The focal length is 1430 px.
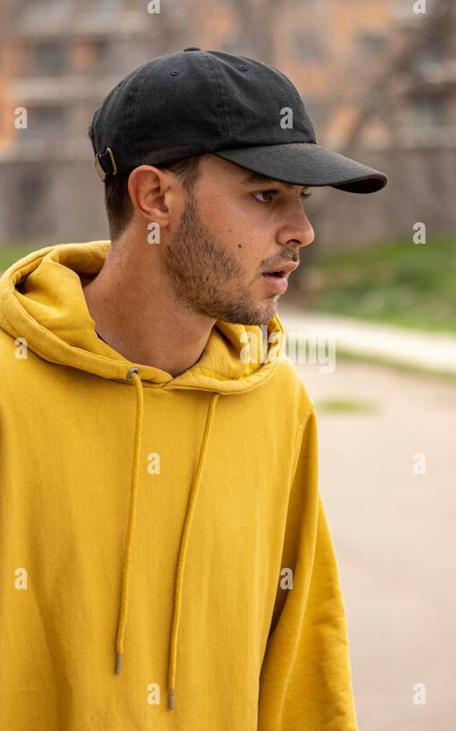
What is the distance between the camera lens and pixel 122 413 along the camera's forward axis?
2101mm

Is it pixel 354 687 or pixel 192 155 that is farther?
pixel 354 687

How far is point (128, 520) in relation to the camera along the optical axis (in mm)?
2104

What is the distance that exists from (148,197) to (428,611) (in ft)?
17.4

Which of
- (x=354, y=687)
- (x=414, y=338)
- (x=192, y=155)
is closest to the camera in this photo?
(x=192, y=155)

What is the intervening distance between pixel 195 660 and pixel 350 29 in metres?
23.7

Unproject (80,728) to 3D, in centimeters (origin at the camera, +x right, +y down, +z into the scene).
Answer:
(-21, 52, 207)

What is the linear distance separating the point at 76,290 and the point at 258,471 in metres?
0.40

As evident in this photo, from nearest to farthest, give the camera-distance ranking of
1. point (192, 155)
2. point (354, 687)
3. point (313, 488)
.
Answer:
point (192, 155) < point (313, 488) < point (354, 687)

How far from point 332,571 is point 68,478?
2.00 feet

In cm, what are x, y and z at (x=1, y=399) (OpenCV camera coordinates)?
(-31, 5, 200)

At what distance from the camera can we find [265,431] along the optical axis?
7.50 feet

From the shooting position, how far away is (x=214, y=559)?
218 cm

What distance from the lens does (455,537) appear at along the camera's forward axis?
340 inches

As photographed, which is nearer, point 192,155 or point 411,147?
point 192,155

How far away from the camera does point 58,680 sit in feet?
6.88

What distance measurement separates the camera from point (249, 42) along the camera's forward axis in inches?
935

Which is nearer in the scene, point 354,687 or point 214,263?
point 214,263

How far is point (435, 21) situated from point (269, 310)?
23566 millimetres

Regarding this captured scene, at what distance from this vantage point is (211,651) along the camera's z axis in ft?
7.24

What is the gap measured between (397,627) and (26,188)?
1511 inches

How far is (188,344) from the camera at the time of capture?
2.20 m

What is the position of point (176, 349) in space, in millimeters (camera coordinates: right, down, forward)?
(-78, -24, 2188)
